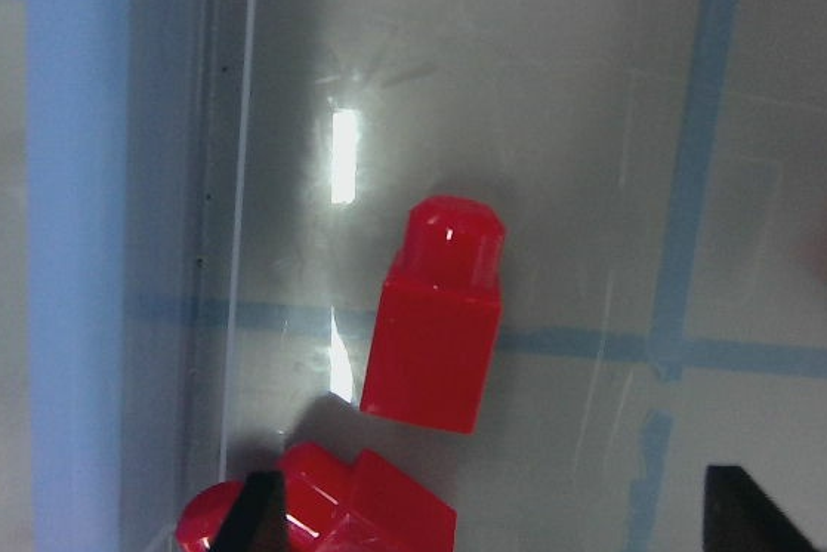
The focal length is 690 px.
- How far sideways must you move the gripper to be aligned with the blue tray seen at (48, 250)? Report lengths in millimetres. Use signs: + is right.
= -98
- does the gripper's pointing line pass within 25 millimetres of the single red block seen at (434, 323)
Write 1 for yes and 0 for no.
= 0
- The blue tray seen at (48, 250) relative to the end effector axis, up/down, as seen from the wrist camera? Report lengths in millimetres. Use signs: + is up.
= 55
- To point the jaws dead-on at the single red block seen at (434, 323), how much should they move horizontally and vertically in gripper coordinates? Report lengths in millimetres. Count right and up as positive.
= -13, 34
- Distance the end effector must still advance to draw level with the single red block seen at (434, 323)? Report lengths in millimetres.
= 17
